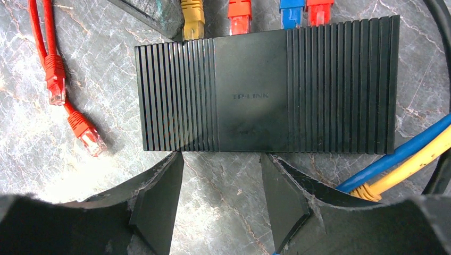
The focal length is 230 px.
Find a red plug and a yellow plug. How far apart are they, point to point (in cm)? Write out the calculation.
Red plug: pixel (85, 131), depth ≈ 18.0 cm
Yellow plug: pixel (191, 31), depth ≈ 13.8 cm
Offset across the image ≈ 10.9 cm
Depth offset = 18.0 − 13.8 = 4.2 cm
Total distance = √(offset across the image² + depth offset²) = √(10.9² + 4.2²) = 11.7 cm
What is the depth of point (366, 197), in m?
0.129
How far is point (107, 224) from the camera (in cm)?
5.1
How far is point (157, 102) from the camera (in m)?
0.152
